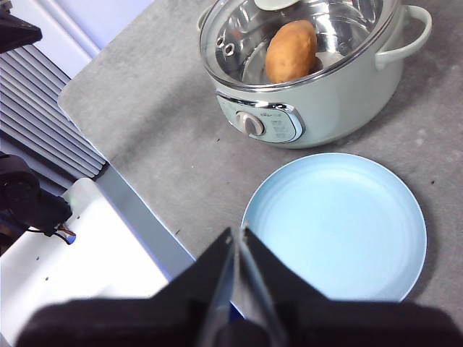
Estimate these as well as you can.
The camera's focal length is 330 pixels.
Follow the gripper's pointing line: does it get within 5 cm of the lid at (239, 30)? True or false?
False
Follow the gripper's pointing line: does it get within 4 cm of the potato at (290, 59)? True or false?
False
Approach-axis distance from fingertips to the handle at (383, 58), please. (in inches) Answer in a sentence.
The forward offset of the handle at (383, 58) from the gripper's fingertips along the gripper's axis is 9.2 in.
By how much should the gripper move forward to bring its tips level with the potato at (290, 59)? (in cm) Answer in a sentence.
In the pointing direction, the distance still to close between the jaws and the potato at (290, 59) is 31.7 cm.
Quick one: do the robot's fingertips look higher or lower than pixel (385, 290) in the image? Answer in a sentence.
The robot's fingertips are higher in the image.
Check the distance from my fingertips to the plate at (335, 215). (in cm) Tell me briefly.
The plate at (335, 215) lies roughly 28.0 cm from the fingertips.
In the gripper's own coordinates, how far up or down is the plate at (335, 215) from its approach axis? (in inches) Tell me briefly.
Go 4.5 in down.
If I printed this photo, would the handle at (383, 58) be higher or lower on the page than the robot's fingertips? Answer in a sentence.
The handle at (383, 58) is higher in the photo.
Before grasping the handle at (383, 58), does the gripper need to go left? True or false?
False
